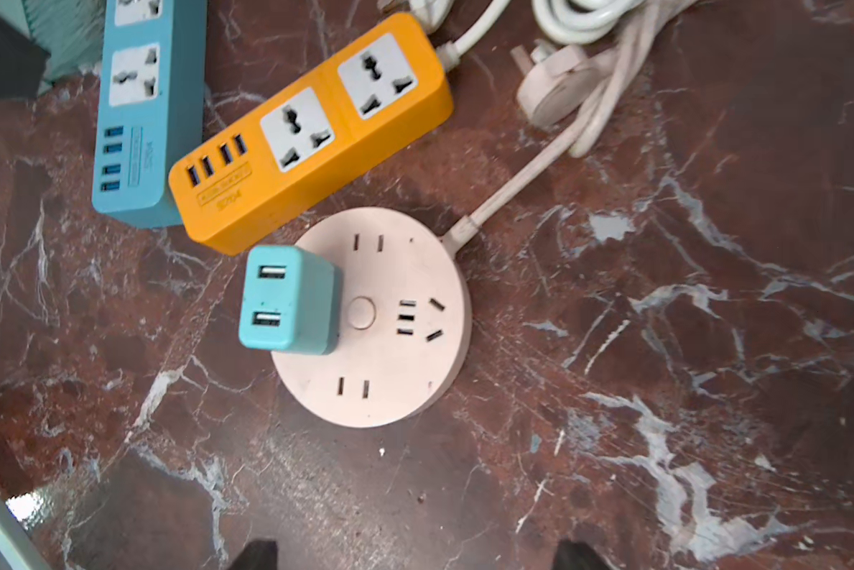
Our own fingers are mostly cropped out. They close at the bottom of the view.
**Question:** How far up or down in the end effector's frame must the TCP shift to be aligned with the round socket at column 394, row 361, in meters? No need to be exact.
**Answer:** Go 0.04 m down.

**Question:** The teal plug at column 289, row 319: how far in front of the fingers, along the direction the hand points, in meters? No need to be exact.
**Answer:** About 0.11 m, forward only.

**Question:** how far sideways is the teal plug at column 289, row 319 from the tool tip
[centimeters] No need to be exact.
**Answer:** That's 5 cm to the left.

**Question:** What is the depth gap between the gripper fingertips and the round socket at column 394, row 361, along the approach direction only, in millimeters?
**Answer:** 127 mm in the pointing direction.

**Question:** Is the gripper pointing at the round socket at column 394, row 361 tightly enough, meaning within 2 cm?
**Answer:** No

